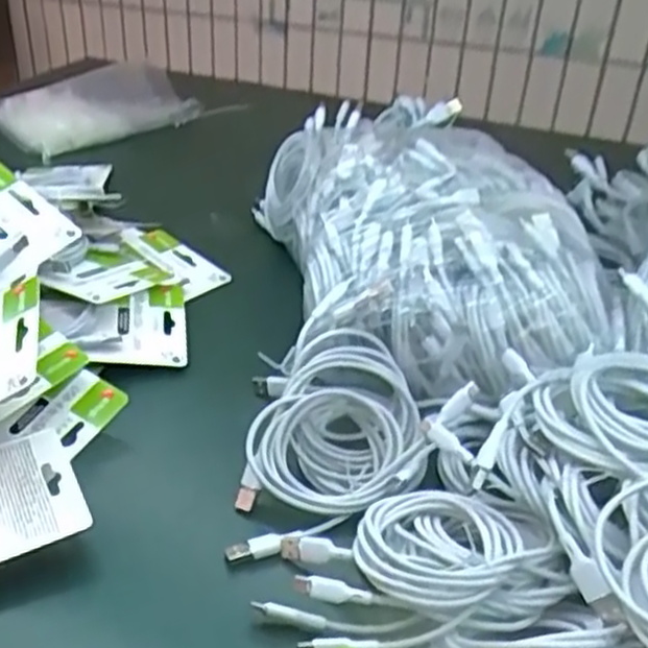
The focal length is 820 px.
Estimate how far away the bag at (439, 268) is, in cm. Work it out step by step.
Edge pixels: (255, 220), (581, 220)
Actual span ≈ 26.1 cm
Apparent span = 581 - 255 = 326 px
Depth = focal length × actual span / apparent span = 820 × 26.1 / 326 = 65.7 cm
